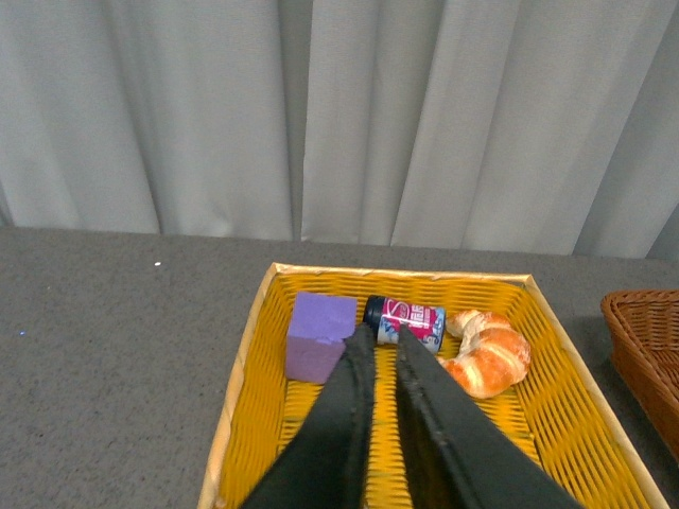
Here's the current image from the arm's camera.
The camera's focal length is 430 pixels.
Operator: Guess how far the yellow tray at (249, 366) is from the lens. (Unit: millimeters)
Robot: approx. 344 mm
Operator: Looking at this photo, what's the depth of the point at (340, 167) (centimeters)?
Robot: approx. 50.8 cm
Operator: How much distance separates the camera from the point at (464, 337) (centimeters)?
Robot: approx. 41.9 cm
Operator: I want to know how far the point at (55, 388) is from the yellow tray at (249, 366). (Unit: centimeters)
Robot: approx. 19.2 cm
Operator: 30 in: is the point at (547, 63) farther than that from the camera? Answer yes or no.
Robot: no
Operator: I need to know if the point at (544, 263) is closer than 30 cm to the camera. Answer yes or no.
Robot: no
